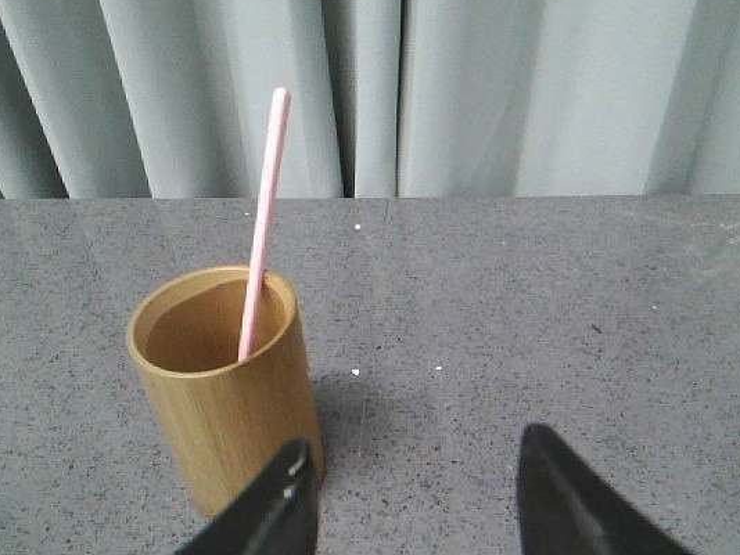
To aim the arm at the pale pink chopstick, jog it 7.1 cm left and 3.6 cm up.
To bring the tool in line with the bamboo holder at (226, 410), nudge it left.
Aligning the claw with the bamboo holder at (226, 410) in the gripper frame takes 8.8 cm left and 8.7 cm down.
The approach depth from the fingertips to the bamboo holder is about 17.4 cm.
